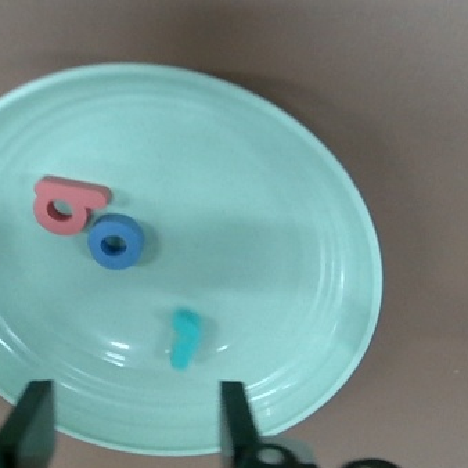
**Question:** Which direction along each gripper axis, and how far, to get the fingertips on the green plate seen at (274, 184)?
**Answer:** right by 5.4 cm / up by 6.5 cm / forward by 6.4 cm

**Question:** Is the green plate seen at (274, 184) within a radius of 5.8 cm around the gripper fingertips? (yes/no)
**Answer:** no

